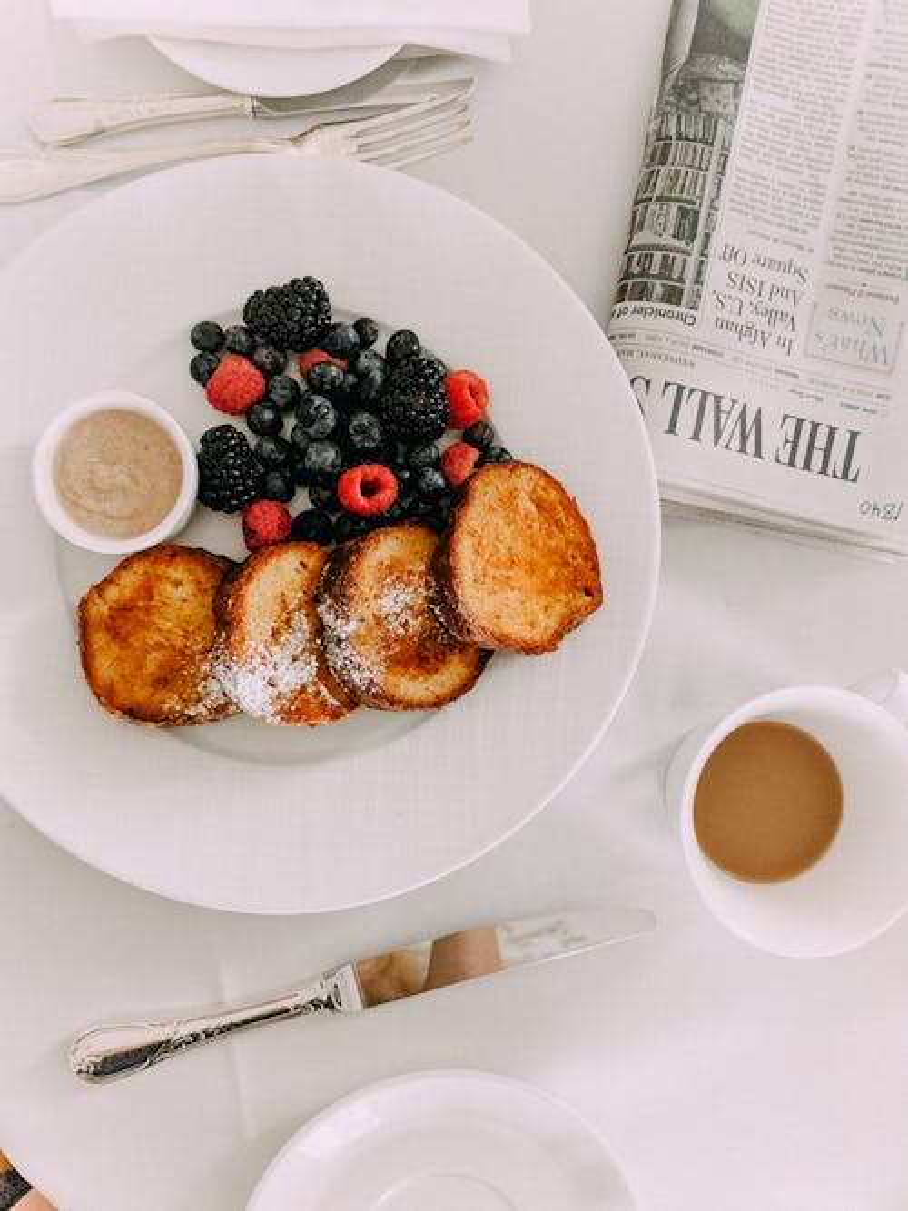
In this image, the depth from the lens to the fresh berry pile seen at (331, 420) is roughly 618 mm.
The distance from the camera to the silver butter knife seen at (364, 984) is 637 mm.
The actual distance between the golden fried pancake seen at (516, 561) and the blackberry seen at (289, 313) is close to 127 mm.
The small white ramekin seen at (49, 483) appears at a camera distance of 609 mm.
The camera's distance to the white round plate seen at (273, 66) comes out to 633 mm.
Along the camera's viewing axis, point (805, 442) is 653 mm out.
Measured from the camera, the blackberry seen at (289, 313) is 619 mm away.
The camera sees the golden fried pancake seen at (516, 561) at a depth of 618 mm.
